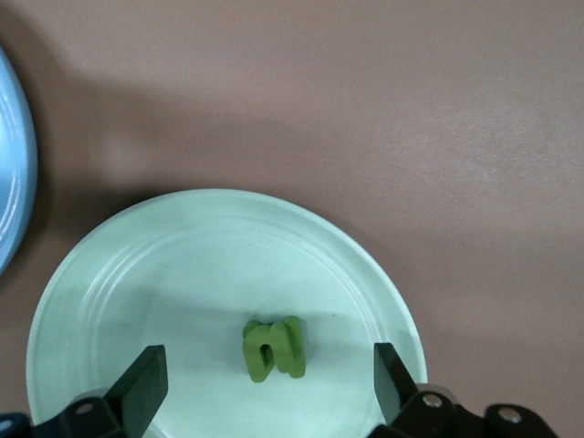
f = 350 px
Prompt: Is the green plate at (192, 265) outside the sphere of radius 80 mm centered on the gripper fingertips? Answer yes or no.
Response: No.

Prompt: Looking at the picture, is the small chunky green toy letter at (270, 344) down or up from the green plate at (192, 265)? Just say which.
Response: down

